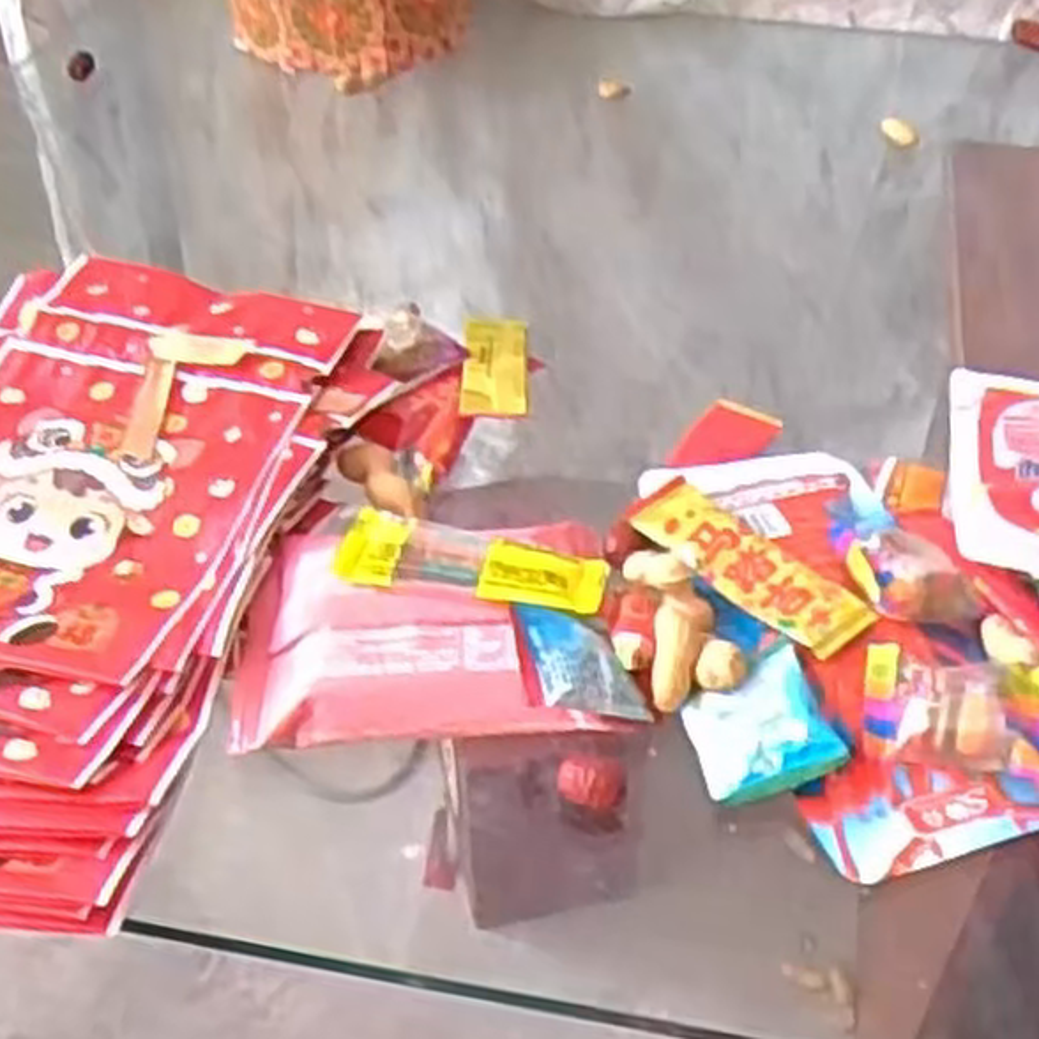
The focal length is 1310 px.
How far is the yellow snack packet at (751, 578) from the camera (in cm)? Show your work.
Edge pixels: (644, 496), (856, 639)
Physical span ≈ 10.0 cm
Apparent span = √((856 − 644)² + (639 − 496)²) = 256 px
Depth = focal length × physical span ÷ apparent span = 1310 × 10.0 ÷ 256 = 51.2 cm
